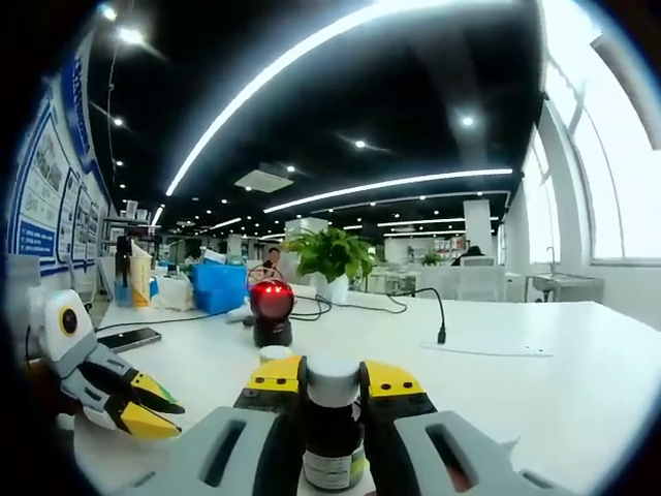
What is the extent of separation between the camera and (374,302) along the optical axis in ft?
3.017

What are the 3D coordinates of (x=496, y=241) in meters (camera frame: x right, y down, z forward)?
(4.289, -0.382, 4.954)

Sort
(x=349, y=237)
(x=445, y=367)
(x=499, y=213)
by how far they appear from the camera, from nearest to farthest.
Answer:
(x=445, y=367) < (x=349, y=237) < (x=499, y=213)

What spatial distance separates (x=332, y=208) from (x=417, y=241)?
2.224 m

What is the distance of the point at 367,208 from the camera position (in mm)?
5171

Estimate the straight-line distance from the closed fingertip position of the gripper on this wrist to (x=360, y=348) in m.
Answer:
0.315

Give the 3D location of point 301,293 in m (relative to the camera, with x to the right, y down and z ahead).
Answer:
(-0.210, 0.203, 1.113)

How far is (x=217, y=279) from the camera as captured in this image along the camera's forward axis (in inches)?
22.43

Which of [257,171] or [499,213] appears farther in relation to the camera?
[499,213]

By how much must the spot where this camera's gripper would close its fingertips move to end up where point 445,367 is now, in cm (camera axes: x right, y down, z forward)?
(16.3, 13.2, 17.3)

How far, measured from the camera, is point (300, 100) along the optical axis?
2.190m

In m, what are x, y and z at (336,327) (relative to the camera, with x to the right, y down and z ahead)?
(-0.014, 0.193, 0.563)

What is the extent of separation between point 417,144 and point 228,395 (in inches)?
141.88

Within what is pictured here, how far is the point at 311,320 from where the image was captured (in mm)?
622

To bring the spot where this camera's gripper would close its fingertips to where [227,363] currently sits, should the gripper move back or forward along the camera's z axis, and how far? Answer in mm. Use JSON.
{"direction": "forward", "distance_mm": 169}

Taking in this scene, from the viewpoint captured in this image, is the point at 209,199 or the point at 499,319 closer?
the point at 499,319

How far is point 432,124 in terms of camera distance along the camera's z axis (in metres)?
2.465

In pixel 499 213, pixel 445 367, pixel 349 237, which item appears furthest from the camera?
pixel 499 213

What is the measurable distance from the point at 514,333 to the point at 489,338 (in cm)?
8.3

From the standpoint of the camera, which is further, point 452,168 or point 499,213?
point 499,213

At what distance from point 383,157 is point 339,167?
2.806ft

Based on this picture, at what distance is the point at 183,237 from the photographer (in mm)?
5212

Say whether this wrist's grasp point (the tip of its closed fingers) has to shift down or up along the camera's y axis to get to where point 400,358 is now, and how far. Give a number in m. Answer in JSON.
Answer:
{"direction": "down", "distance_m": 0.132}

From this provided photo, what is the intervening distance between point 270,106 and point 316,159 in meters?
1.417

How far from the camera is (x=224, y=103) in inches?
78.22

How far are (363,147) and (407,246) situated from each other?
2613 millimetres

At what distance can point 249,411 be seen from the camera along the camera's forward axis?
0.054 m
